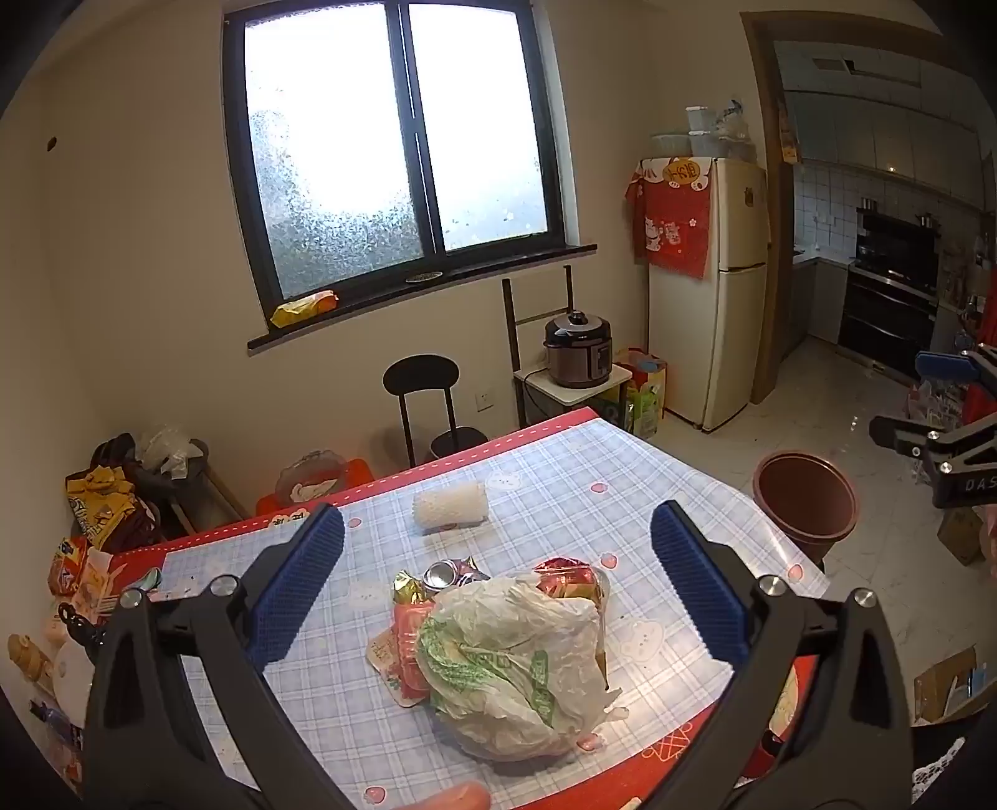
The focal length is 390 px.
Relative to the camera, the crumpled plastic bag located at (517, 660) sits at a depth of 28.5cm.
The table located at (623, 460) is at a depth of 70.1cm.
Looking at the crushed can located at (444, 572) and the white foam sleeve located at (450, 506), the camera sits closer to the crushed can.
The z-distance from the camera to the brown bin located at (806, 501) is 64.2cm.
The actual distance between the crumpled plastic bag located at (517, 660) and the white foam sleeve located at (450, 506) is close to 33.8cm.
